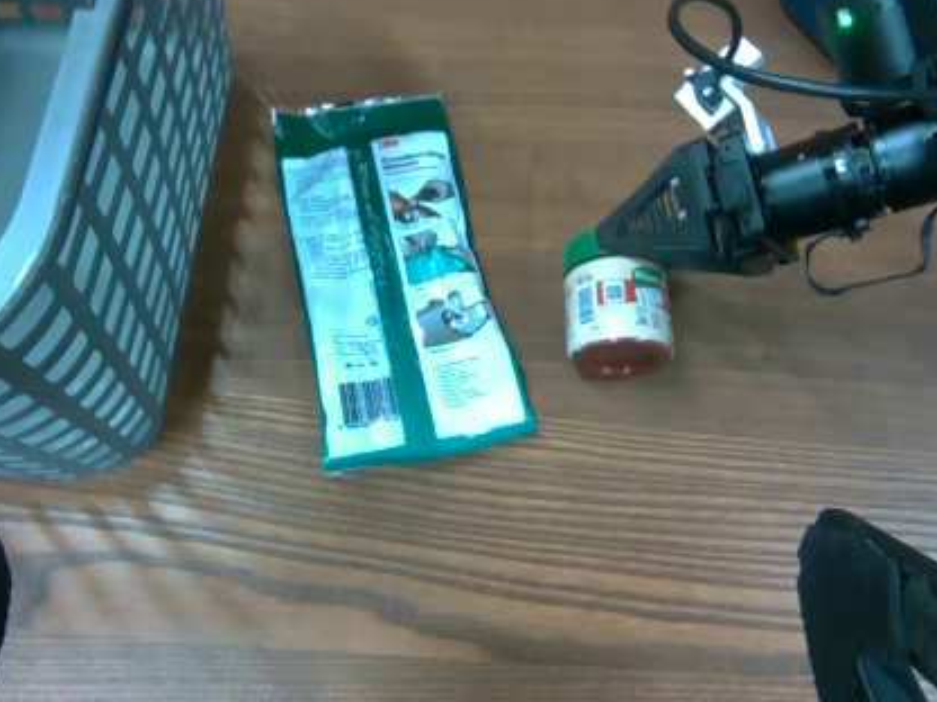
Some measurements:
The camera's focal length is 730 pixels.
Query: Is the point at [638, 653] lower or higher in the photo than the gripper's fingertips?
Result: Lower
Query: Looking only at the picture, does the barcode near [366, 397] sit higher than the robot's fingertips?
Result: Yes
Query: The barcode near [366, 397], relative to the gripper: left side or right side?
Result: Left
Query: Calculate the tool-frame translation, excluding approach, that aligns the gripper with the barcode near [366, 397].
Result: Left by 0.035 m, down by 0.193 m
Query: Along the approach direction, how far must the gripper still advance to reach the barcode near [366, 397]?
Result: 0.325 m
